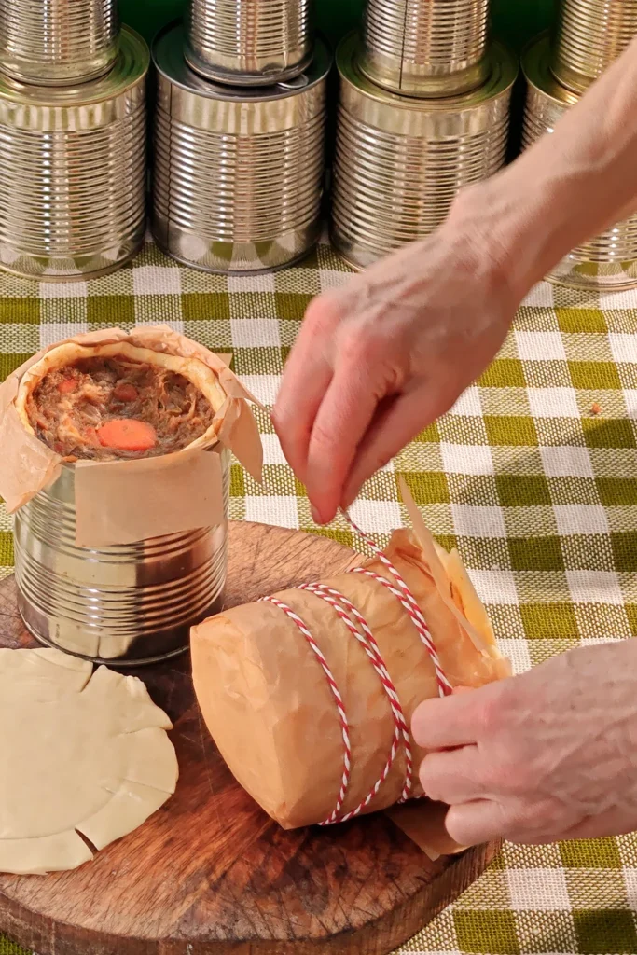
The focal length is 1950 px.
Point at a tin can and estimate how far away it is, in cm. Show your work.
Location: (236, 166)
Edge pixels: (178, 27), (247, 271)
Size in the image = √((247 − 178)² + (271 − 27)²) = 254 px
True size ≈ 15.7 cm
Distance = focal length × true size ÷ size in the image = 1950 × 15.7 ÷ 254 = 120.5 cm
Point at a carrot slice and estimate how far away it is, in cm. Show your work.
Location: (127, 435)
Edge pixels: (97, 433), (156, 436)
Size in the image = √((156 − 97)² + (436 − 433)²) = 59 px
True size ≈ 2.4 cm
Distance = focal length × true size ÷ size in the image = 1950 × 2.4 ÷ 59 = 79.3 cm
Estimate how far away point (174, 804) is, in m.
0.778
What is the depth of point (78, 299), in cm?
122.1
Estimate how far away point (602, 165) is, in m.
0.798
